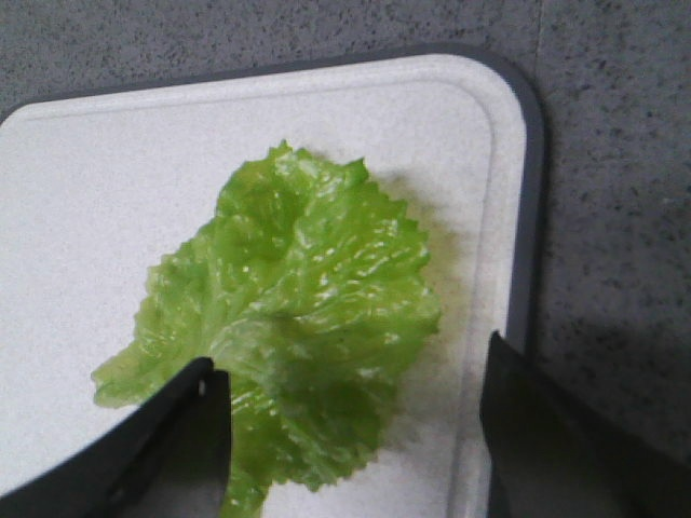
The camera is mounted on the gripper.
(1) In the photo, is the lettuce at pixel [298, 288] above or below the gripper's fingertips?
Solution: In the photo, the lettuce at pixel [298, 288] is above the gripper's fingertips.
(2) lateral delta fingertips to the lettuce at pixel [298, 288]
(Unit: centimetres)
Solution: 1.6 cm to the left or so.
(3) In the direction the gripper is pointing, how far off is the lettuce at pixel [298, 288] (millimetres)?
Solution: The lettuce at pixel [298, 288]: 41 mm.
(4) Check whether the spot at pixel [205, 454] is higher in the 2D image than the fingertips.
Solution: No.
